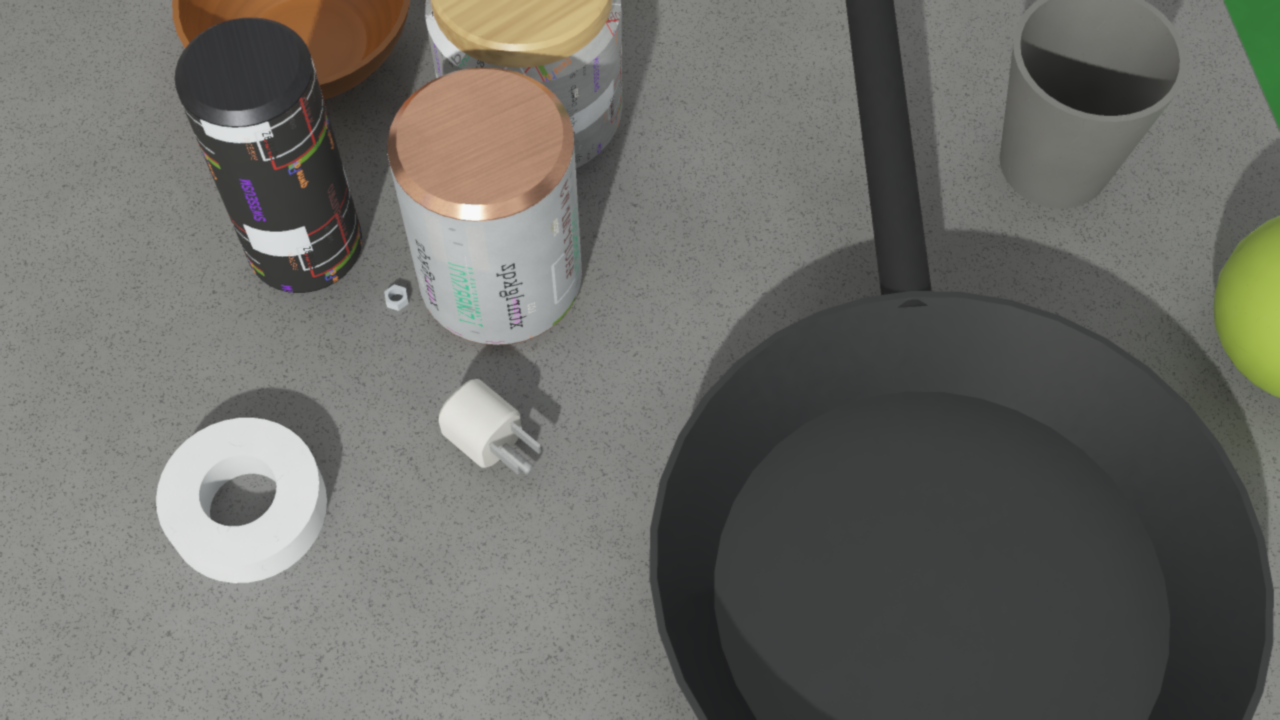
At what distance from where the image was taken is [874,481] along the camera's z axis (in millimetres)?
662

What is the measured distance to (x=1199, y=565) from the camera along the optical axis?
62.8cm

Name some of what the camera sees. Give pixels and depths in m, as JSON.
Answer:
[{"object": "plug", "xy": [485, 427], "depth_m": 0.644}]

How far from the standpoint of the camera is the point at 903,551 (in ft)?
2.124

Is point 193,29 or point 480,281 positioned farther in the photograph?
point 193,29

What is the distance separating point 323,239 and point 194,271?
0.078m

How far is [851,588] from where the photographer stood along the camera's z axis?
2.099ft

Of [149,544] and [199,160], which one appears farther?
[199,160]

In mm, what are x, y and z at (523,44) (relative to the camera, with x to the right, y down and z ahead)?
(-49, -132, 654)

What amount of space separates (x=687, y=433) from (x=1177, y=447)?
20.1cm

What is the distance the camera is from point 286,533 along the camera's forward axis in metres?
0.635

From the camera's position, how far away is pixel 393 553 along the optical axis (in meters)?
0.651

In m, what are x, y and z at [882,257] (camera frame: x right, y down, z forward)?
(0.104, -0.044, 0.669)

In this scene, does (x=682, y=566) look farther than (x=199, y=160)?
No

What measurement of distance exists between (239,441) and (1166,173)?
0.444 meters

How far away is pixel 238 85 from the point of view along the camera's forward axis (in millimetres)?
597

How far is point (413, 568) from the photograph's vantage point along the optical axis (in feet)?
2.125

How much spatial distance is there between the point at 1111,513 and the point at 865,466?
10.4 cm
